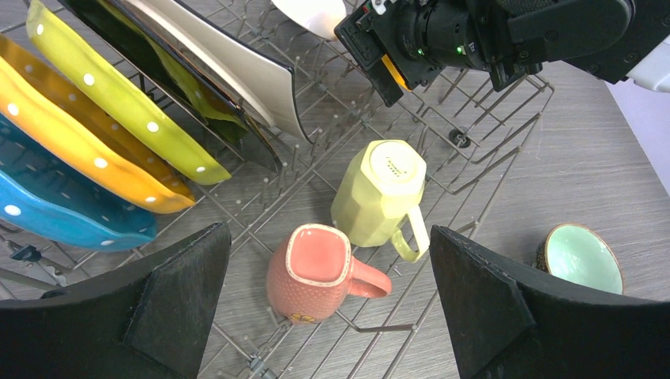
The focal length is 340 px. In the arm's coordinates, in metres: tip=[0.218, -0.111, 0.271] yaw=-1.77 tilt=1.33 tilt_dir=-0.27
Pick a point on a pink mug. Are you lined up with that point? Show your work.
Pink mug: at (312, 272)
Where the gripper would land, going straight down: (286, 283)
Offset right in the image ≈ 0.018 m
Offset up in the image ≈ 0.007 m
Image right, in the arm's axes = (cos(yaw), sin(yaw)) = (cos(-1.77), sin(-1.77)) = (-0.198, -0.980)
Image up, in the arm's axes = (-sin(yaw), cos(yaw)) = (0.980, -0.198)
Move = offset right * image right + offset up * image up = 0.018 * (-0.198, -0.980) + 0.007 * (0.980, -0.198) = (0.003, -0.019) m
New position = tip + move = (0.218, -0.111) + (0.003, -0.019) = (0.221, -0.130) m
Distance to move = sqrt(0.003^2 + (-0.019)^2) = 0.019 m
Lined up (within 0.02 m)? 0.019 < 0.02, so yes
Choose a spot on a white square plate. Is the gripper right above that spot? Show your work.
White square plate: at (229, 63)
Where the gripper would land, going straight down: (286, 283)
Offset right in the image ≈ -0.058 m
Offset up in the image ≈ 0.137 m
Image right, in the arm's axes = (cos(yaw), sin(yaw)) = (cos(-1.77), sin(-1.77)) = (-0.198, -0.980)
Image up, in the arm's axes = (-sin(yaw), cos(yaw)) = (0.980, -0.198)
Move = offset right * image right + offset up * image up = -0.058 * (-0.198, -0.980) + 0.137 * (0.980, -0.198) = (0.146, 0.030) m
New position = tip + move = (0.218, -0.111) + (0.146, 0.030) = (0.364, -0.081) m
Distance to move = sqrt(0.146^2 + 0.030^2) = 0.149 m
Lined up (within 0.02 m)? 0.149 >= 0.02, so no
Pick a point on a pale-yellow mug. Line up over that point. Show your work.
Pale-yellow mug: at (379, 189)
Where the gripper would land, going straight down: (286, 283)
Offset right in the image ≈ 0.074 m
Offset up in the image ≈ 0.079 m
Image right, in the arm's axes = (cos(yaw), sin(yaw)) = (cos(-1.77), sin(-1.77)) = (-0.198, -0.980)
Image up, in the arm's axes = (-sin(yaw), cos(yaw)) = (0.980, -0.198)
Move = offset right * image right + offset up * image up = 0.074 * (-0.198, -0.980) + 0.079 * (0.980, -0.198) = (0.063, -0.088) m
New position = tip + move = (0.218, -0.111) + (0.063, -0.088) = (0.281, -0.199) m
Distance to move = sqrt(0.063^2 + (-0.088)^2) = 0.108 m
Lined up before moving (within 0.02 m)? 0.108 >= 0.02, so no
